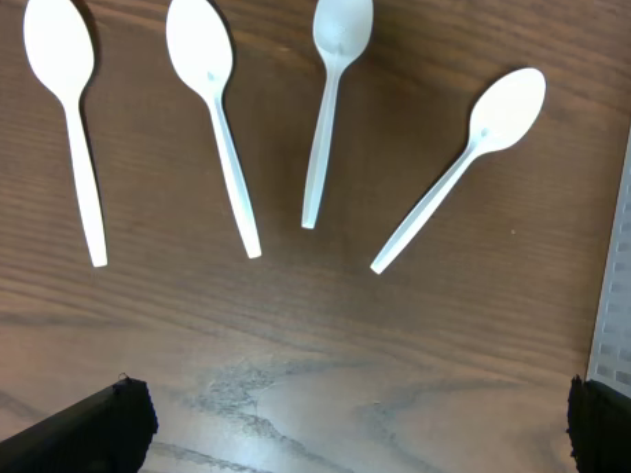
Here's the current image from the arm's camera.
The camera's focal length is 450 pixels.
Question: Tell me the distance between the camera and the spoon at <506, 110>.
Answer: About 29.5 centimetres from the camera.

Question: In order to align with the white plastic utensil at <197, 37>, should the arm translate left or right?
Answer: It's left for the white plastic utensil at <197, 37>.

Question: For a straight-on approach to the spoon at <506, 110>, what lateral and vertical repositioning does the gripper need first?
Answer: Jog 10.0 centimetres to the right and 2.4 centimetres up.

Question: The white plastic utensil at <197, 37>: how far in front of the fingers, along the direction the hand points?
Answer: 23.7 centimetres.

